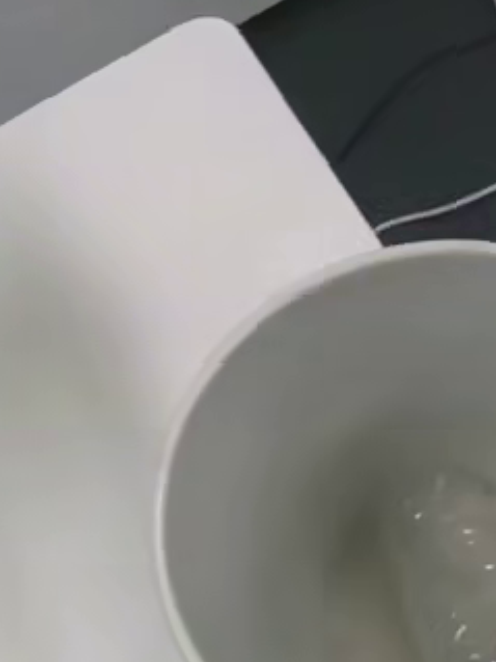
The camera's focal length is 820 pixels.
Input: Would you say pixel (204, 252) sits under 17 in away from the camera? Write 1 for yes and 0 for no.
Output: 0
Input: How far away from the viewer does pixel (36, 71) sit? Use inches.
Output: 69.4 in
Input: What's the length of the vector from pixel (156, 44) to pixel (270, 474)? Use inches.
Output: 21.1 in
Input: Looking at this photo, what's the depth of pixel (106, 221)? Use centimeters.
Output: 70.6 cm
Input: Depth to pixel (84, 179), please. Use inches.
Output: 29.0 in
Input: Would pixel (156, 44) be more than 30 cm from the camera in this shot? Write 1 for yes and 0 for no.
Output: 1
